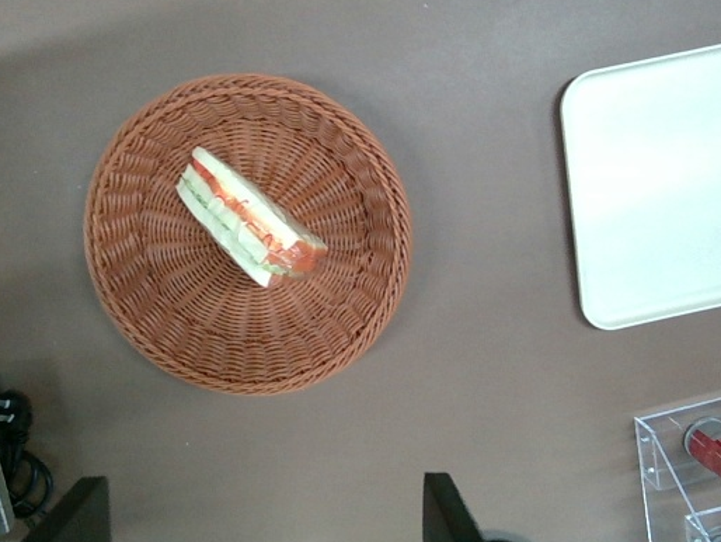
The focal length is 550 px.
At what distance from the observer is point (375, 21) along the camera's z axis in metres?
0.51

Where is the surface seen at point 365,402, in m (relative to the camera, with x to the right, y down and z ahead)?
(0.005, 0.142, 0.590)

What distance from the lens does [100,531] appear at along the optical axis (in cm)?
13.6

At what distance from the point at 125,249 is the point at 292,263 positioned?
0.18 meters

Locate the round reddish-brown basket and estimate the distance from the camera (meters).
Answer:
(132, 288), 0.510 meters

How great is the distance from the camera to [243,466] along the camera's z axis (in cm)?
59.6

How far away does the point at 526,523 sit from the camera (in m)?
0.64

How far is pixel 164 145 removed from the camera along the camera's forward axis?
492mm

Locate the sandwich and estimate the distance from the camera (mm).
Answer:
[250,218], 434 mm

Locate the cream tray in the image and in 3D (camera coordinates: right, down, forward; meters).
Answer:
[678, 191], at (0.325, -0.081, 0.563)

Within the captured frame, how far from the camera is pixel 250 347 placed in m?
0.55

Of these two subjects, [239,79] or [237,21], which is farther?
[237,21]

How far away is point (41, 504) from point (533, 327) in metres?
0.56

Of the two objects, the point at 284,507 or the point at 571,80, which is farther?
the point at 284,507

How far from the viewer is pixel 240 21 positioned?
496 millimetres

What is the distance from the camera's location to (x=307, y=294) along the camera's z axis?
21.47 inches

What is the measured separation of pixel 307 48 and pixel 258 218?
0.607ft

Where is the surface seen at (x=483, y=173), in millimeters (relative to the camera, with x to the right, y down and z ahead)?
(122, -97, 545)

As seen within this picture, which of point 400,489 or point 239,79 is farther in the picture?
point 400,489

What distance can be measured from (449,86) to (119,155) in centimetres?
31.0
